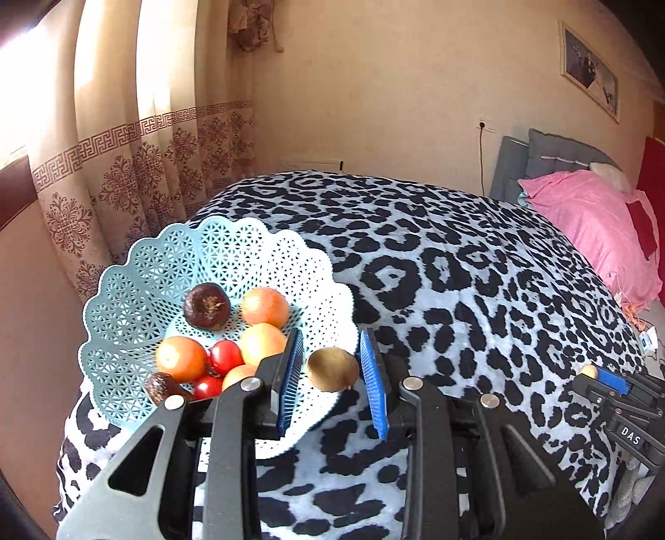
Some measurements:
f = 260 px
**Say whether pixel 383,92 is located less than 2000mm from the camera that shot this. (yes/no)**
yes

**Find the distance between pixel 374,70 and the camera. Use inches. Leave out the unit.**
46.0

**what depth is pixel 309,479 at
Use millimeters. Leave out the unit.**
125

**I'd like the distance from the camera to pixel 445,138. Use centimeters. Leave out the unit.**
138.8

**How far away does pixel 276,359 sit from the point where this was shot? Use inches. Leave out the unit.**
3.9

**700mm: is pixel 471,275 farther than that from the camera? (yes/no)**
no

